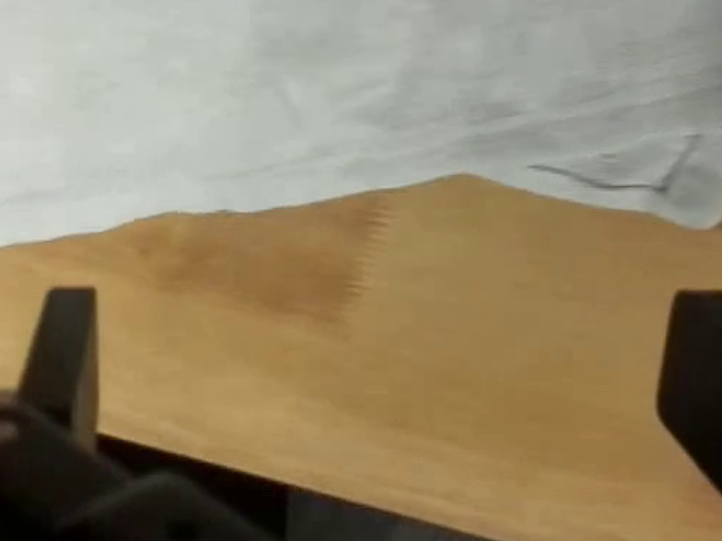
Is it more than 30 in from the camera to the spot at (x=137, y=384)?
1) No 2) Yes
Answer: 1
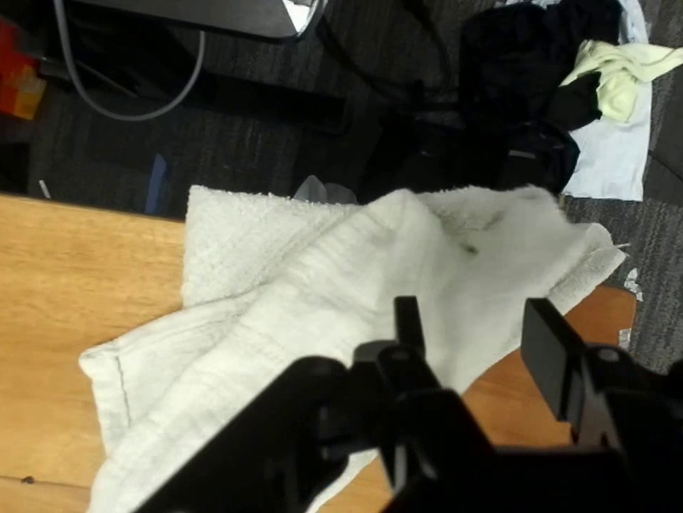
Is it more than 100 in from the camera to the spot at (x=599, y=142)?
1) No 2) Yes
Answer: 1
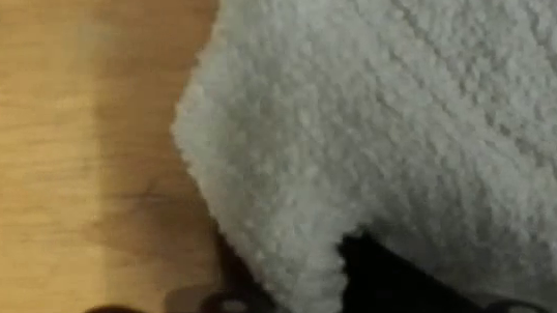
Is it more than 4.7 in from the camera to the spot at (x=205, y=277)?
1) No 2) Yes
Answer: 2
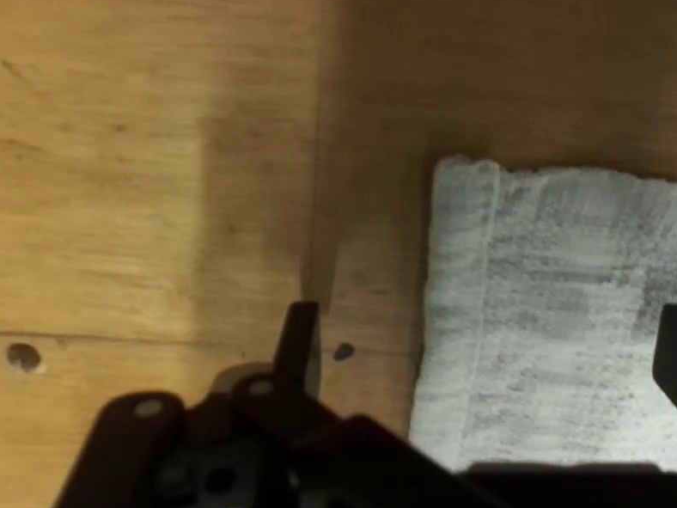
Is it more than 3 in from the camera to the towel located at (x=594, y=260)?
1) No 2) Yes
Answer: 2
